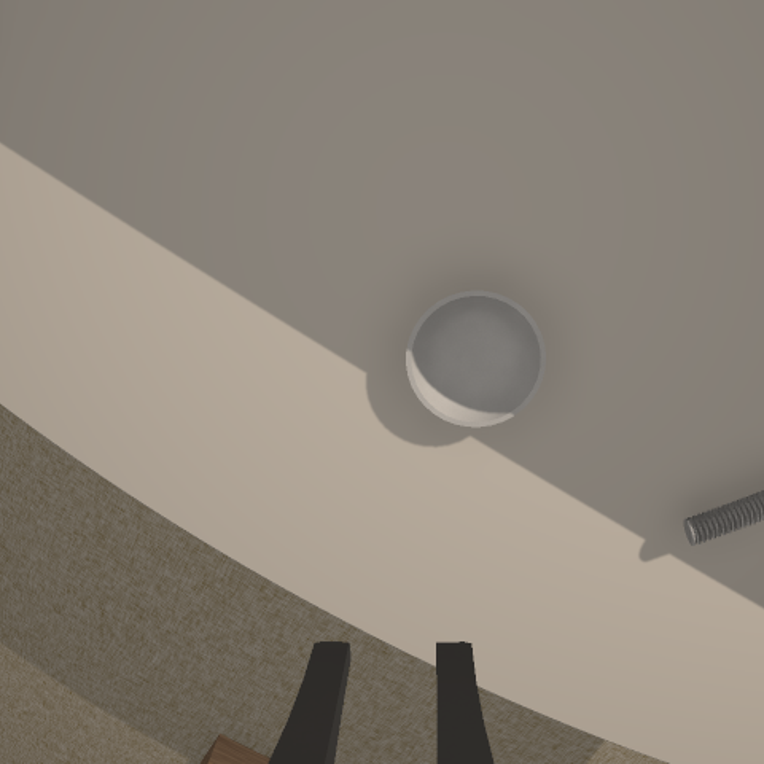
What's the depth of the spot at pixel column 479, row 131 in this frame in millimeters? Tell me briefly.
Looks like 353 mm.
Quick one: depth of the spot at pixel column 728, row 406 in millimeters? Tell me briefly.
It's roughly 397 mm from the lens.
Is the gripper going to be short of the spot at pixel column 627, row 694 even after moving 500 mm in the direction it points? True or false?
false
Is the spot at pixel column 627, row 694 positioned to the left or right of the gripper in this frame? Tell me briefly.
Confirmed: right.
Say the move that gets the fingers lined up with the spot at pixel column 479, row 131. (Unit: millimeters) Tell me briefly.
33 mm to the right and 129 mm up, then it's aligned.
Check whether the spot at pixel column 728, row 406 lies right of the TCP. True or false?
true
